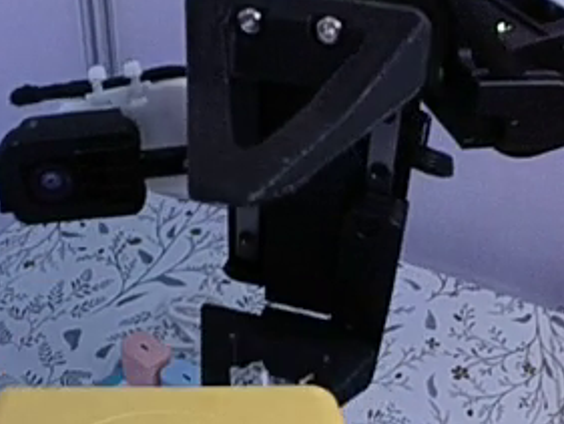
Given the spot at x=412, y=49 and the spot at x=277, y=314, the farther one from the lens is the spot at x=277, y=314.
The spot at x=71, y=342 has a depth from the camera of 64.1 centimeters.
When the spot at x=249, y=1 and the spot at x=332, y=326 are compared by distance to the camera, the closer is the spot at x=249, y=1.
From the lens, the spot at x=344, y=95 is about 15.6 centimeters away.
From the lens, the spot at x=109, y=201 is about 23.7 centimeters away.
